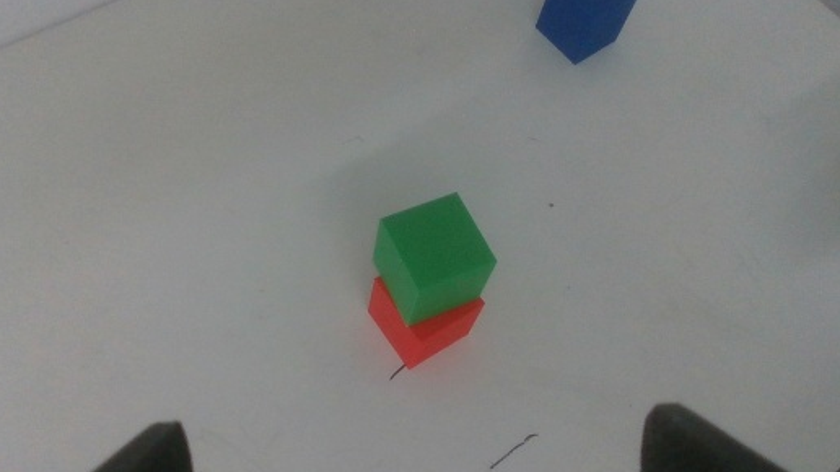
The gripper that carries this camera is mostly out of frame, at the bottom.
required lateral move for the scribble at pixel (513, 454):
right
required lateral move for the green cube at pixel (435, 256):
right
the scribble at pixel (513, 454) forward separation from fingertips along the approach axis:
28.6 cm
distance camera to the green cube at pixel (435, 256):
39.8 cm
